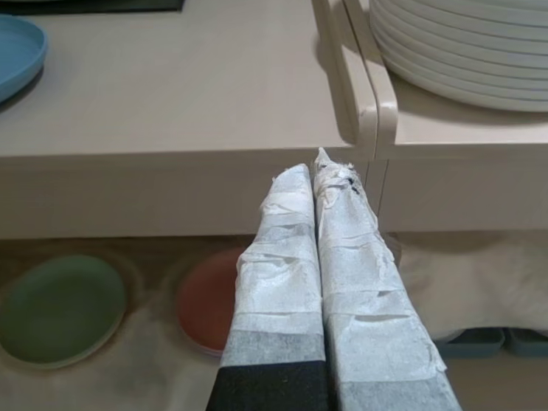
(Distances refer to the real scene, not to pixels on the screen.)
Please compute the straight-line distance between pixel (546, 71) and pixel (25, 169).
~15.2 inches
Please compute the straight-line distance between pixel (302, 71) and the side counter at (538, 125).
~7.7 inches
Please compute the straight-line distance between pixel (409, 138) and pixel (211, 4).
~12.7 inches
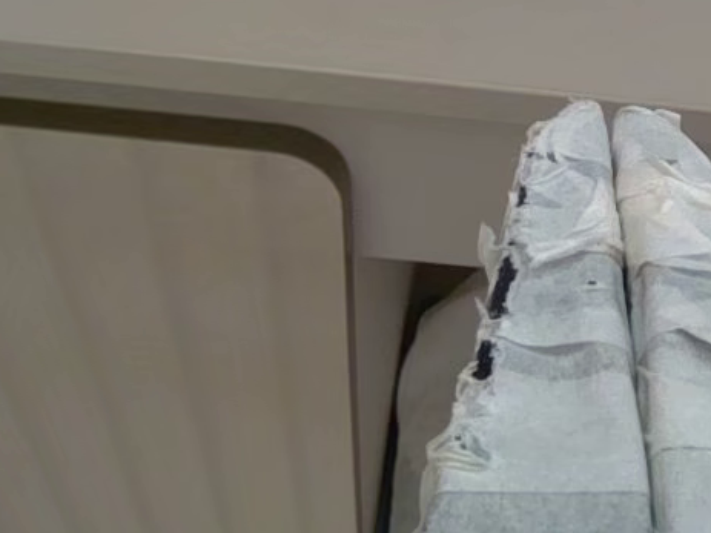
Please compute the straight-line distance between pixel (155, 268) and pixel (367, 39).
~5.4 inches
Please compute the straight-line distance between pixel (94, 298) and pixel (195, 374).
~2.3 inches
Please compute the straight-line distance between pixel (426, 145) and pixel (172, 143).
~3.6 inches
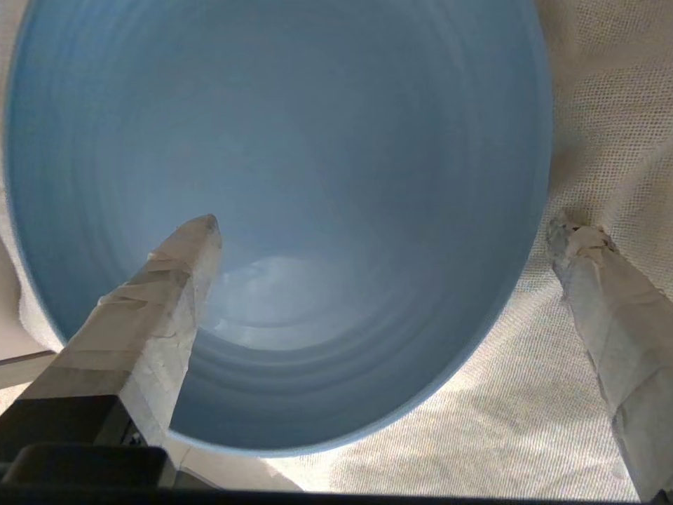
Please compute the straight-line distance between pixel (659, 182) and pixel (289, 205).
~4.4 inches
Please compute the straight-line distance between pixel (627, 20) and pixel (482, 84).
~1.4 inches
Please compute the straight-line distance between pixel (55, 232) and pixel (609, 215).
~7.8 inches
